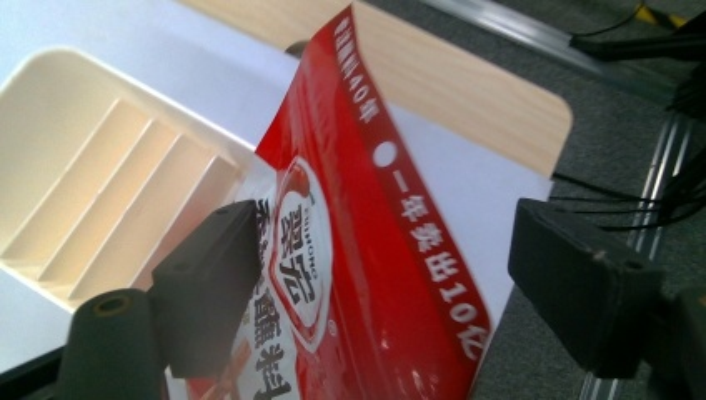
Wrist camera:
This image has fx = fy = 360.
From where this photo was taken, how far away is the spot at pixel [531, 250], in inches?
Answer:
The spot at pixel [531, 250] sits about 3.4 in away.
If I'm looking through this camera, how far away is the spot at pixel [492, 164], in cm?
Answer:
About 32.0 cm from the camera.
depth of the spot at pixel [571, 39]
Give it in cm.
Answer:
It's 120.5 cm away.
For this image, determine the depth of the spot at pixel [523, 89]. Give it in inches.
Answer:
I'd say 14.1 in.
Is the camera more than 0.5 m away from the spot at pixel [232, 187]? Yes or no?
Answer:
No
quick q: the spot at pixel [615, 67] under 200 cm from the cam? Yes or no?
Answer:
Yes
